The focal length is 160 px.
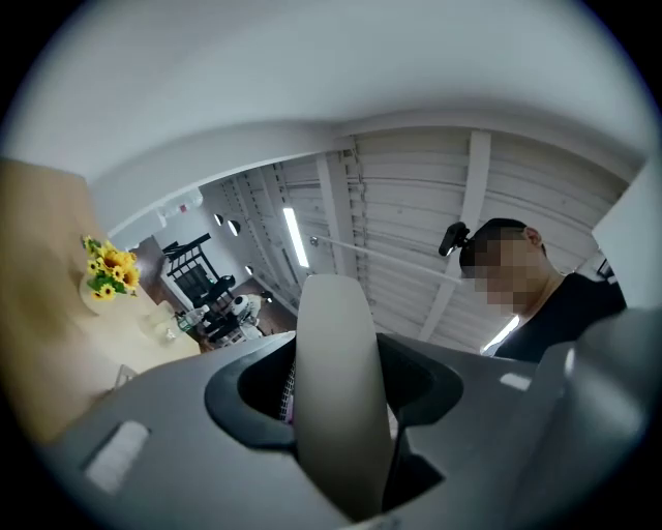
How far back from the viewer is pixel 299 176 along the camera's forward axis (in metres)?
2.720

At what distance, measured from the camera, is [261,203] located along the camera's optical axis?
432.5 cm

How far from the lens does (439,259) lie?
5.934 ft

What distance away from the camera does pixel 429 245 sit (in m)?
1.819

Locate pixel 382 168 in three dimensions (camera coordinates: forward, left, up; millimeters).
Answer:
(1693, -608, 1136)

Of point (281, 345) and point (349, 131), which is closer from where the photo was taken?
point (281, 345)

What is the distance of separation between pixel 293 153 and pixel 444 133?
4.752ft

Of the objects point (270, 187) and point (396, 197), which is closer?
point (396, 197)

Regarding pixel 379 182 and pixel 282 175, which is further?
pixel 282 175

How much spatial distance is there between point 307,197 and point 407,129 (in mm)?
2064

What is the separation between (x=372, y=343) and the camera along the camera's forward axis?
3.40 inches

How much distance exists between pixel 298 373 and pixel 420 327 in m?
3.318

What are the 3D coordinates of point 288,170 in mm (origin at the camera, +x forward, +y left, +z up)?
(2826, 890, 1836)

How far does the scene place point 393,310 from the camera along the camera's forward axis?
291.7 centimetres

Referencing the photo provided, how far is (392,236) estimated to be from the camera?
2.144m

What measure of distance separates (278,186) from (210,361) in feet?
12.866

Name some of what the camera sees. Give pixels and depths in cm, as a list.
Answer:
- handset [337, 384]: 6.8 cm

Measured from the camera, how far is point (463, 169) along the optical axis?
1120mm
